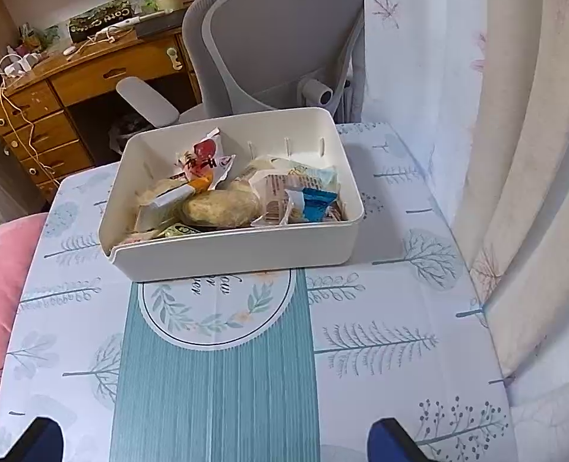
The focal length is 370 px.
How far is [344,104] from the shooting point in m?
0.92

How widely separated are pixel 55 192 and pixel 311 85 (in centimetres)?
131.5

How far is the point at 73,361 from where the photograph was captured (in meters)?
0.39

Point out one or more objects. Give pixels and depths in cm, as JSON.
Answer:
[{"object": "red-and-white packet", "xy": [205, 155], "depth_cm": 54.3}, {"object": "blue-tipped wrapper", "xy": [312, 200], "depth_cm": 36.6}, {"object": "table", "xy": [392, 381], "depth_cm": 35.9}, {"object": "grey office chair", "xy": [262, 48], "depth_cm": 64.5}, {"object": "white rectangular bin", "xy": [238, 256], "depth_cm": 42.7}, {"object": "teal striped runner", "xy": [214, 429], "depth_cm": 33.2}]

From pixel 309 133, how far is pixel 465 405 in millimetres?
448

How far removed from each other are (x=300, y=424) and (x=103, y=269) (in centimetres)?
35.5

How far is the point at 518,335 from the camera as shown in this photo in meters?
0.33

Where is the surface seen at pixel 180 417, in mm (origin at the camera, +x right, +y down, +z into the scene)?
(-109, 199, 341)

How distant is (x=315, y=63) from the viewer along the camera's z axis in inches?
31.77

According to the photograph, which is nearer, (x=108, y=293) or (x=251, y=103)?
(x=108, y=293)

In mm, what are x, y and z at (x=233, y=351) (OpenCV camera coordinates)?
(-56, 136, 391)

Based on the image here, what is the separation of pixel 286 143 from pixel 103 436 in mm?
506

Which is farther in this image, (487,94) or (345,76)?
(345,76)

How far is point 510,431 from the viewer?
30.9 centimetres

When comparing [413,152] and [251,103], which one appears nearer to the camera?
[413,152]

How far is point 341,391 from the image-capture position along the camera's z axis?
355mm

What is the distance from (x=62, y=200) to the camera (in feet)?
1.99

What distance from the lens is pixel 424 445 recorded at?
1.020ft
